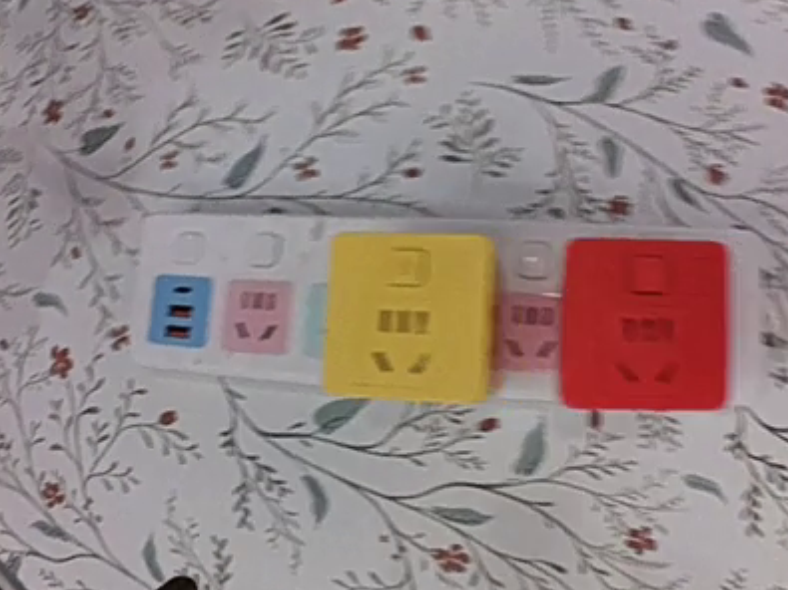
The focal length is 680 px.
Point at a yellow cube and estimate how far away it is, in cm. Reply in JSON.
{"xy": [409, 294], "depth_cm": 23.6}
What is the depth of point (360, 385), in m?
0.232
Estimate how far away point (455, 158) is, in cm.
34.0
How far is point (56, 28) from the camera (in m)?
0.386
